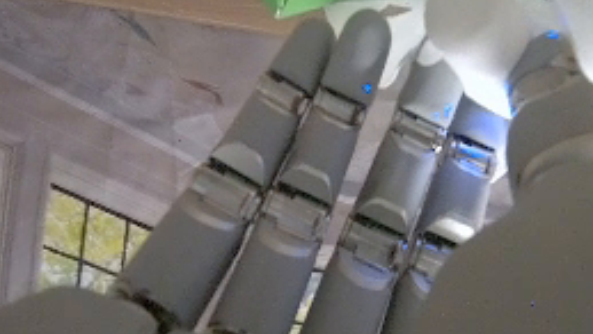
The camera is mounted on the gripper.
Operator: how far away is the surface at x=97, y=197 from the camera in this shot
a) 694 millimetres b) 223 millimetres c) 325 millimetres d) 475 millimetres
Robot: a
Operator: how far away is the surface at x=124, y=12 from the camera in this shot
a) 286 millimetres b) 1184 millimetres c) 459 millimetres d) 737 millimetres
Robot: d
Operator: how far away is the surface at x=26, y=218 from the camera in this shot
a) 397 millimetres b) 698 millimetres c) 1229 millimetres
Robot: b
